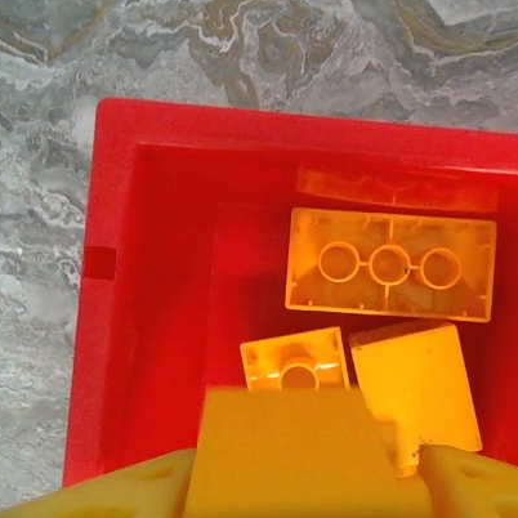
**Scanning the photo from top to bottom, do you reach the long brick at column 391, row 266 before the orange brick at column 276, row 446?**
yes

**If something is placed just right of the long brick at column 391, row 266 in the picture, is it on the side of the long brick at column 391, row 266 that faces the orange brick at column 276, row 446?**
no

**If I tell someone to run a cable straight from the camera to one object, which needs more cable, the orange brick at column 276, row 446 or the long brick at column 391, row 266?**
the long brick

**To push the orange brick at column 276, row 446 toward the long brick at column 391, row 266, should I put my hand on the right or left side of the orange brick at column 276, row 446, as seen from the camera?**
left

